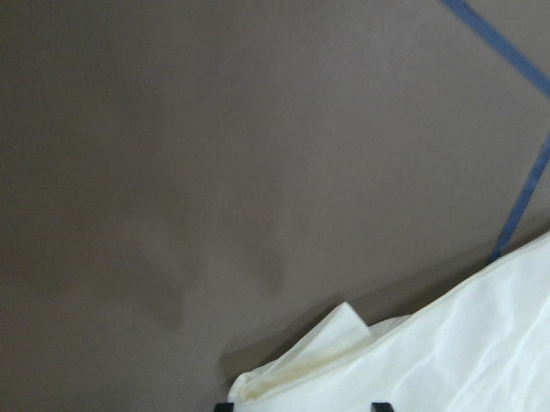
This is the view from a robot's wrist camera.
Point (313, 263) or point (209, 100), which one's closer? Point (209, 100)
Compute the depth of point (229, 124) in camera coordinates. 185 millimeters
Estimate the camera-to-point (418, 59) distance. 212 millimeters
